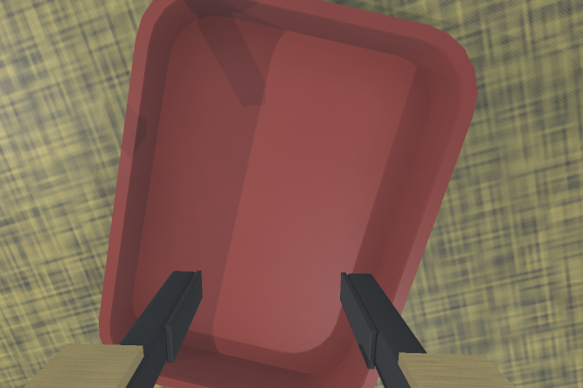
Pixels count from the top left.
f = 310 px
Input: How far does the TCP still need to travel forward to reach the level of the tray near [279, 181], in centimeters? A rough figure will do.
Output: The axial distance from the jaws to the tray near [279, 181] is 10 cm.
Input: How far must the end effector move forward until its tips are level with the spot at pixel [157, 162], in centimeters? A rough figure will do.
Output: Looking down the gripper's axis, the fingertips are behind the spot at pixel [157, 162] by 10 cm.
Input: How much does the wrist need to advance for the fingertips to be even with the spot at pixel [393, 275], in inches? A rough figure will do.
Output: Along the tool axis, the spot at pixel [393, 275] sits beyond the tool tip by 3 in.
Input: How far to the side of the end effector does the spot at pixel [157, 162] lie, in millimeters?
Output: To line the gripper up with the spot at pixel [157, 162], it needs to move 84 mm left.
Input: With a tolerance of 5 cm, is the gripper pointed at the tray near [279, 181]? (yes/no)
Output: yes
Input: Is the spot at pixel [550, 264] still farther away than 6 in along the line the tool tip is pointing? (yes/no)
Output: no
